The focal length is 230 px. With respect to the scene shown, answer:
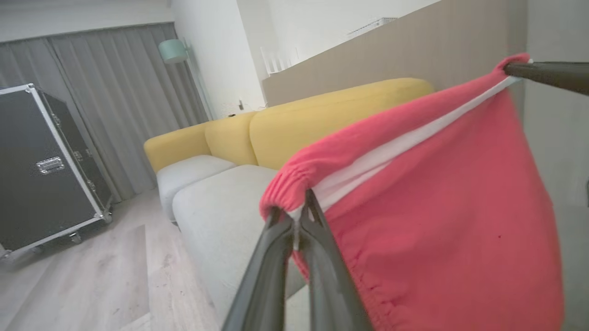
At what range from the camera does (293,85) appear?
1.48 metres

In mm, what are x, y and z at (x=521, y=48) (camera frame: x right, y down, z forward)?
(739, -418, 688)

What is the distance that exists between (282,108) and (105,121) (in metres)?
2.64

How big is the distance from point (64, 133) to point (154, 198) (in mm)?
999

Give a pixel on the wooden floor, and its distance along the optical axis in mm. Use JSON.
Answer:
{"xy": [92, 275], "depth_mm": 1328}

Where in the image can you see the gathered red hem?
(433, 221)

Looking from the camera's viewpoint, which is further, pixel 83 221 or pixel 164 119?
pixel 164 119

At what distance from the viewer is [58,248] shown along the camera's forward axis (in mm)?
1829

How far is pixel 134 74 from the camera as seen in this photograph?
9.030 ft

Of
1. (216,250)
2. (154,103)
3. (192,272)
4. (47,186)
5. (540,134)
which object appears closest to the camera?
(216,250)

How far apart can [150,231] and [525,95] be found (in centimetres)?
229.1

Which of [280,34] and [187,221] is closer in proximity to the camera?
[187,221]

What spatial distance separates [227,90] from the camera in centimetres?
234.2

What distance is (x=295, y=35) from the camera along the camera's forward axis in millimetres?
1629

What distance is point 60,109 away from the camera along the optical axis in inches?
78.59

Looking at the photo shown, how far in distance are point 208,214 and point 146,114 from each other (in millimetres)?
2717

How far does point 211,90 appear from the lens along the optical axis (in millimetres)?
2742

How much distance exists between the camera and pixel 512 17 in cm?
61.3

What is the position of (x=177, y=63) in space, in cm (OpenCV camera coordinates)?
(-158.8, -153.8, 301.7)
